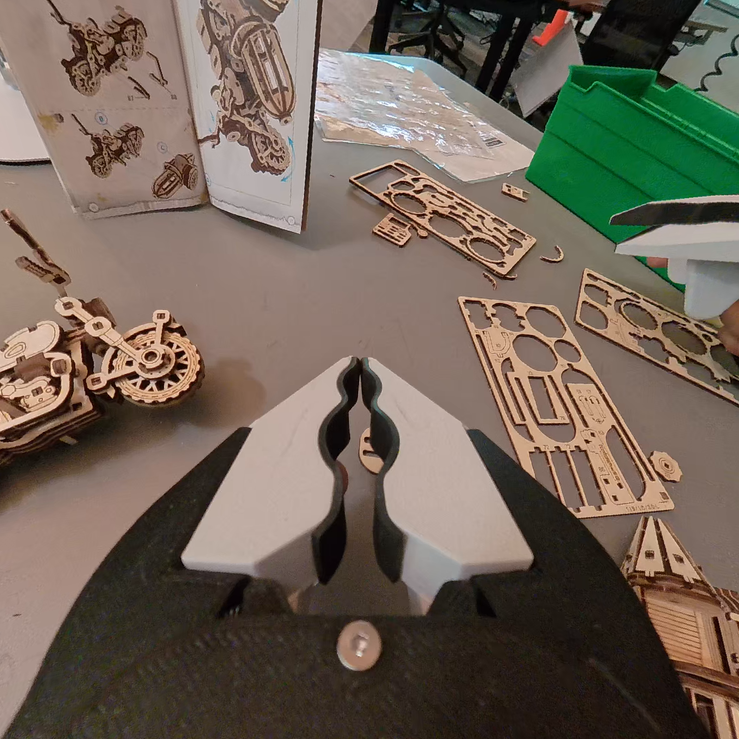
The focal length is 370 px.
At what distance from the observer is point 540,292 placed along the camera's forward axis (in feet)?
1.053

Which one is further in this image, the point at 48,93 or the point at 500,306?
the point at 500,306

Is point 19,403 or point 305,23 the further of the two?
point 305,23

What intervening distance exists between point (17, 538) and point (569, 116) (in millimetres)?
532

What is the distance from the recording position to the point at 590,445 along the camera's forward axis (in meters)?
0.227

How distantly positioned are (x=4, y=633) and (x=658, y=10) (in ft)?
11.625

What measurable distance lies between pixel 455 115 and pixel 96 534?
0.609 meters

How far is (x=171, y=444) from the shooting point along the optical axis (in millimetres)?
169

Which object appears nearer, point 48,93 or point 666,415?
point 48,93

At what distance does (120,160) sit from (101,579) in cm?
26.7

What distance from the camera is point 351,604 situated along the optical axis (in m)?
0.146

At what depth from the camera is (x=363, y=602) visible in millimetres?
148

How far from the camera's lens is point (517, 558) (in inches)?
2.49

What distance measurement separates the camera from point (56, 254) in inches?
8.74

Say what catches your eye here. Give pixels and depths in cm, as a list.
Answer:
- built wooden motorcycle [43, 395]: 13.4 cm
- wooden sidecar-like assembly [700, 630]: 14.7 cm
- instruction booklet [172, 78]: 23.3 cm

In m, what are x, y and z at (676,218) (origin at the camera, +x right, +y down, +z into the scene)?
(0.216, -0.104, 0.272)

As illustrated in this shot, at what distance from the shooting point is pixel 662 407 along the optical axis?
0.876ft

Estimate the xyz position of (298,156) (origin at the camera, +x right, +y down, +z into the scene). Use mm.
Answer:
(-44, -131, 241)
